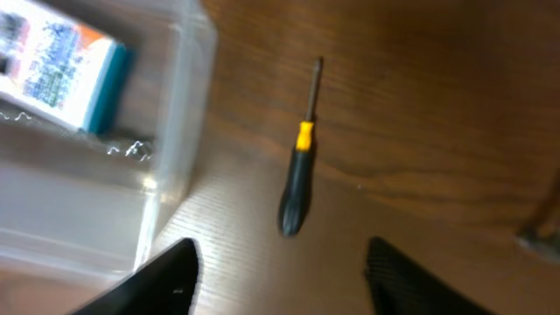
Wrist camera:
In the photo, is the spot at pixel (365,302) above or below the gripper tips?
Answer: The spot at pixel (365,302) appears below the gripper tips in the photo.
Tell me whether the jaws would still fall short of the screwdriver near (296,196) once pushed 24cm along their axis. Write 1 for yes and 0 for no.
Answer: 0
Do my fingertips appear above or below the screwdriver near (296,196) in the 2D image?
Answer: The fingertips appear below the screwdriver near (296,196) in the 2D image.
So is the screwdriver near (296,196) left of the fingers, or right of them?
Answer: My answer: right.
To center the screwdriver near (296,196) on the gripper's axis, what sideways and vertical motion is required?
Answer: It's 1.5cm to the right and 5.9cm down in the gripper's frame.
